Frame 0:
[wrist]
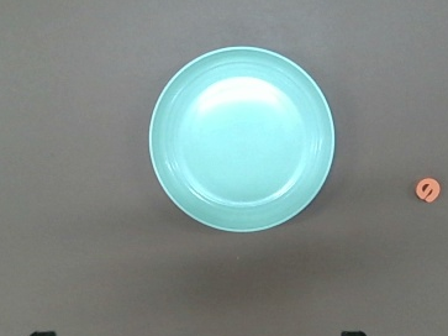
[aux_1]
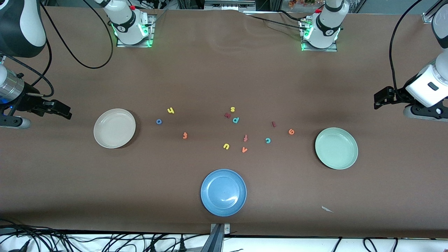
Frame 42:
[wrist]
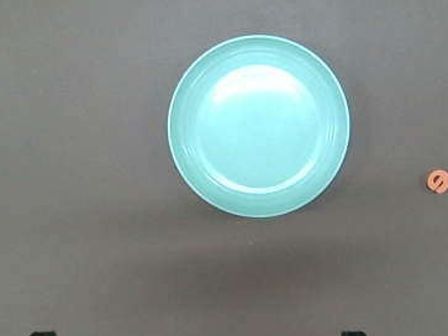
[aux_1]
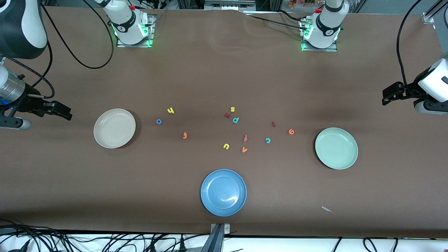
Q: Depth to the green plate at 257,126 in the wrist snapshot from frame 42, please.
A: approximately 53.9 centimeters
